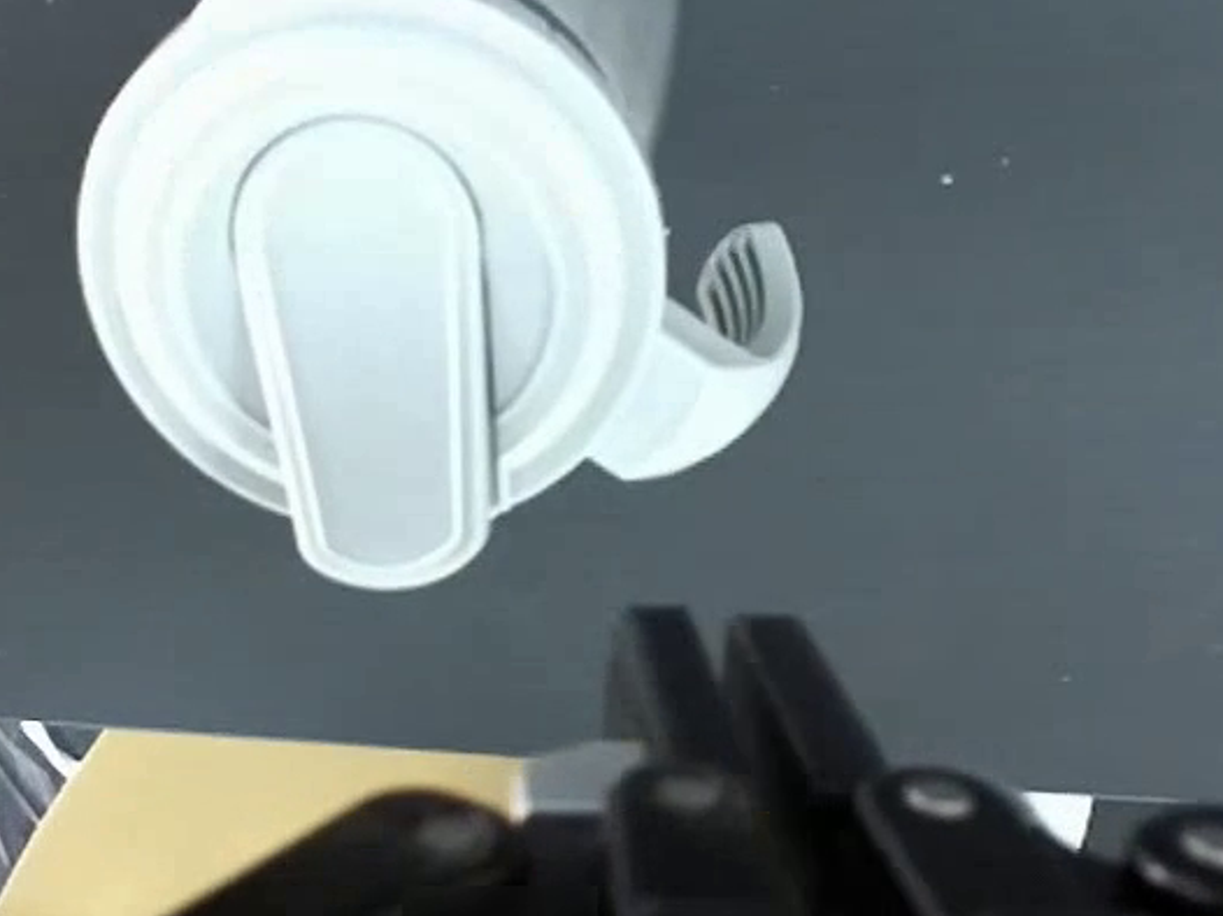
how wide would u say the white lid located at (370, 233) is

Looks like 8.7 centimetres.

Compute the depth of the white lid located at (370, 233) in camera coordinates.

Its depth is about 24.3 centimetres.

